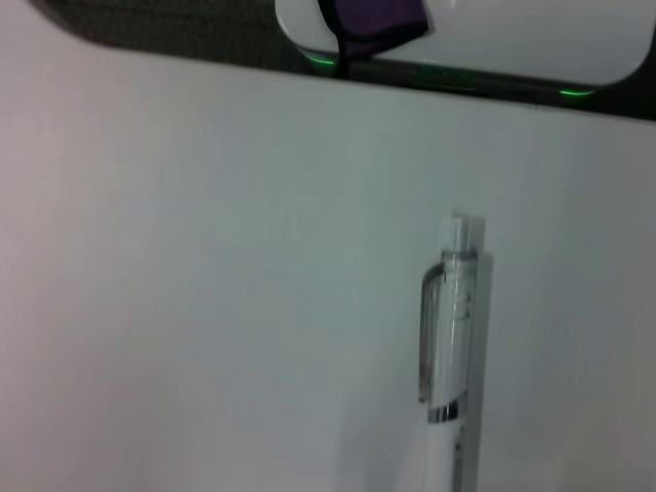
Question: Not the pixel distance, the real one: how far is the point at (x=385, y=91) from the point at (x=19, y=325)?
a) 0.152 m b) 0.083 m
Answer: a

Question: What depth does the camera see the point at (x=452, y=126) at?
a) 0.122 m b) 0.195 m
Answer: b

Question: How far is the point at (x=58, y=52) to the point at (x=109, y=211)?
a) 0.030 m b) 0.055 m
Answer: b

Question: At what distance from the camera does the point at (x=197, y=363) appear?
a) 0.804 m b) 0.417 m c) 1.549 m d) 0.216 m
Answer: d

